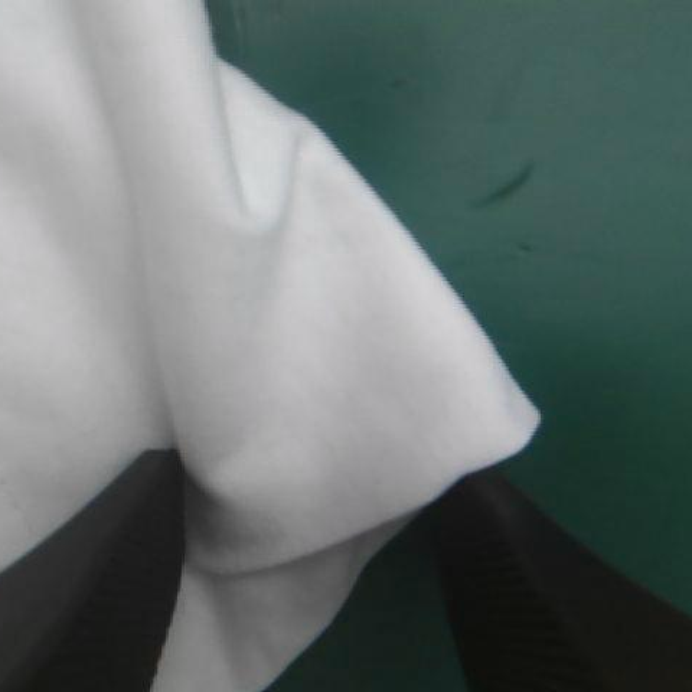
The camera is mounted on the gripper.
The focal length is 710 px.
[request] sideways move needed to align with the T-shirt at x=59, y=258?
Options: 3.8 centimeters to the right | 3.8 centimeters to the left
[reply] 3.8 centimeters to the left
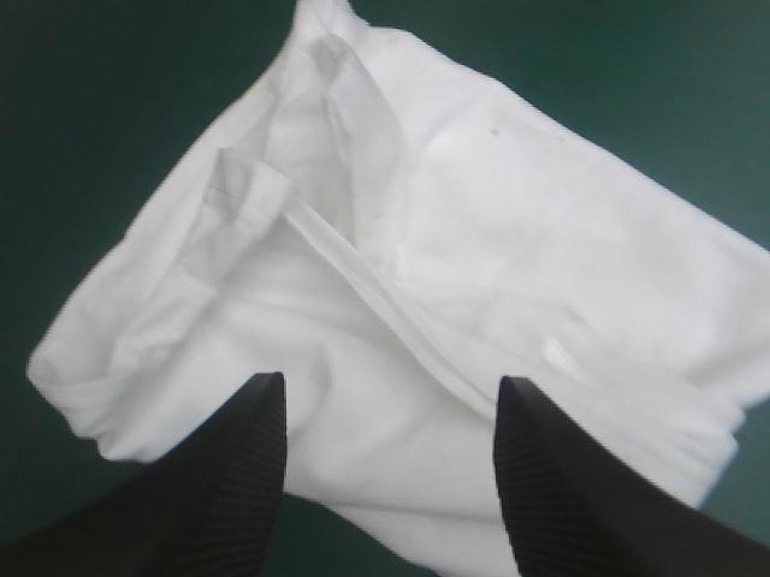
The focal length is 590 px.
[request] sideways move needed to align with the T-shirt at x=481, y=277?
Options: 4.0 centimeters to the right | 4.0 centimeters to the left
[reply] 4.0 centimeters to the right
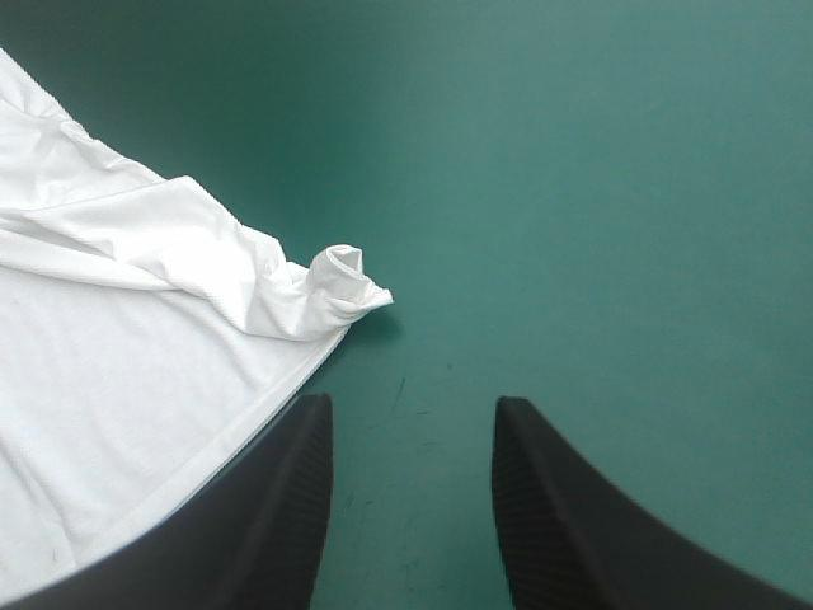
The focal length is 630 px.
[request] sideways move needed to align with the T-shirt at x=113, y=345?
Options: 22.5 centimeters to the left | 22.5 centimeters to the right
[reply] 22.5 centimeters to the left
